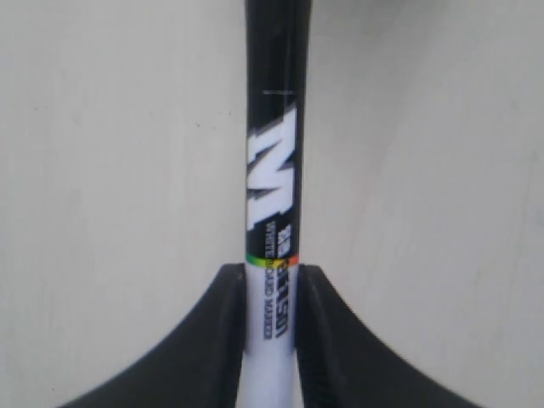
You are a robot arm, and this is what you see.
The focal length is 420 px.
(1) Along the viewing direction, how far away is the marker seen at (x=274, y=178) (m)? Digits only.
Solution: 0.090
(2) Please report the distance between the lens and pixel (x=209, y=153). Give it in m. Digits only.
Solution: 0.179
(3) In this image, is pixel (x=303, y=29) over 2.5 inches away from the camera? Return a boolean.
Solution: true
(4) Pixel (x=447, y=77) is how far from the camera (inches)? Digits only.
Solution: 5.5
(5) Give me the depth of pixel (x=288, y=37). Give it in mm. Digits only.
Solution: 82
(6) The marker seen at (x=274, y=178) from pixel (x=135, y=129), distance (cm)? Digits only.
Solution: 11.7
